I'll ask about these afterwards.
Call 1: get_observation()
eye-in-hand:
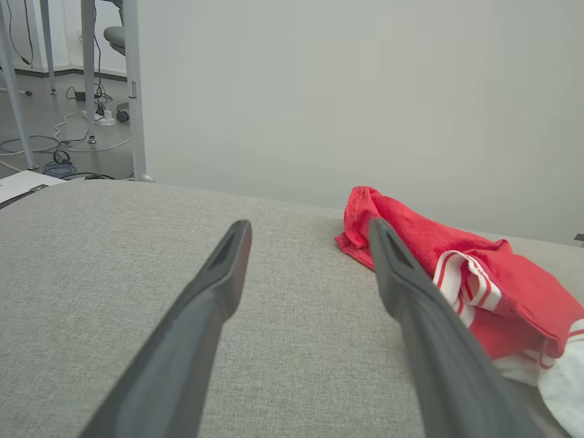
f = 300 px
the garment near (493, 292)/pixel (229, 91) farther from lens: pixel (229, 91)
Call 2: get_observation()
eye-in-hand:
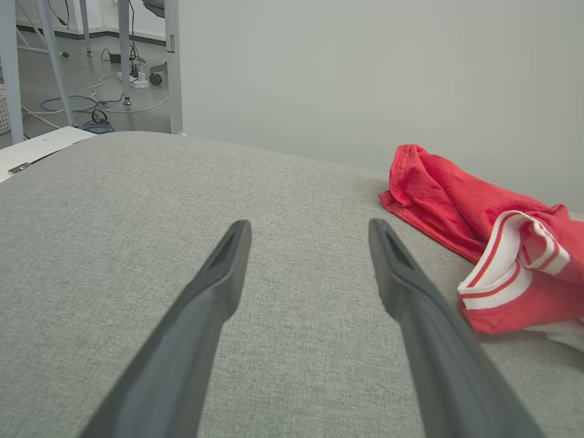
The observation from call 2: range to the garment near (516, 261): 0.225 meters
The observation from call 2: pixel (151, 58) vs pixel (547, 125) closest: pixel (547, 125)
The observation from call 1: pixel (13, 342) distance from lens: 0.211 meters
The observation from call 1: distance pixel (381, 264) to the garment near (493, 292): 0.189 meters
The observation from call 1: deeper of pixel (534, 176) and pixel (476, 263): pixel (534, 176)
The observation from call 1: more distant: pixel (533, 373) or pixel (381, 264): pixel (533, 373)
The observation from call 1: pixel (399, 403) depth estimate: 0.219 meters
